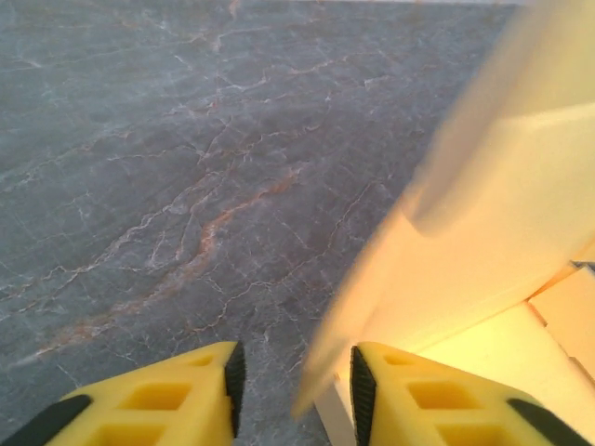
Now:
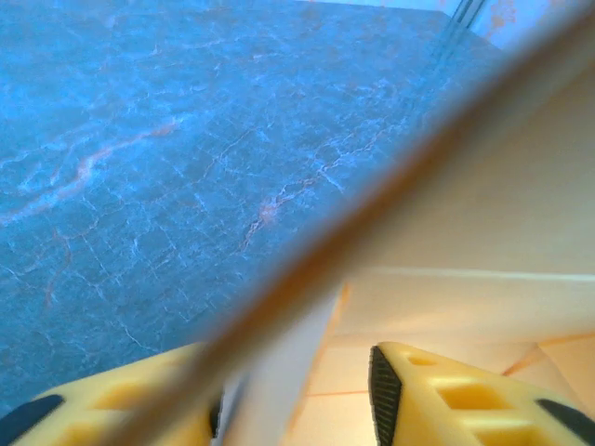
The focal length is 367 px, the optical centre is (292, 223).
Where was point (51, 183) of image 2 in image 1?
[176, 257]
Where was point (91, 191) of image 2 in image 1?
[216, 268]
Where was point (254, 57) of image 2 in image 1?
[365, 82]
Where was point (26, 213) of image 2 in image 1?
[156, 297]
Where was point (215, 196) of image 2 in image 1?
[342, 274]
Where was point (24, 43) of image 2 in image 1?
[137, 76]
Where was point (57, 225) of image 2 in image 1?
[186, 313]
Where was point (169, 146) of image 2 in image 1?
[289, 206]
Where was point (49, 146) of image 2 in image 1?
[170, 208]
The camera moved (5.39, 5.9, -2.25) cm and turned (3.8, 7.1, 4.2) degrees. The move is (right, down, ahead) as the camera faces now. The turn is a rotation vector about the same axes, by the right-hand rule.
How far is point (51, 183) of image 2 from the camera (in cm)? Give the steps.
Same point in image 1: (176, 257)
Lens distortion: small
With the camera's turn undone = (176, 257) rotated by (-3.8, -7.1, -4.2) degrees = (126, 295)
Parallax in y = 295 - 183 = 112 px
Pixels from centre = 295 - 223 = 72 px
Depth = (focal length * move down - pixels from centre * move ahead) / parallax = (367 * 5.9 - 72 * (-2.25)) / 112 = (2165.3 - (-162)) / 112 = 2327.3 / 112 = 20.8 cm
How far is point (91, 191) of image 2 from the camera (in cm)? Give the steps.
Same point in image 1: (216, 268)
Lens distortion: small
With the camera's turn undone = (216, 268) rotated by (-3.8, -7.1, -4.2) degrees = (171, 302)
Parallax in y = 302 - 191 = 111 px
Pixels from centre = 302 - 223 = 79 px
Depth = (focal length * move down - pixels from centre * move ahead) / parallax = (367 * 5.9 - 79 * (-2.25)) / 111 = (2165.3 - (-177.75)) / 111 = 2343.05 / 111 = 21.1 cm
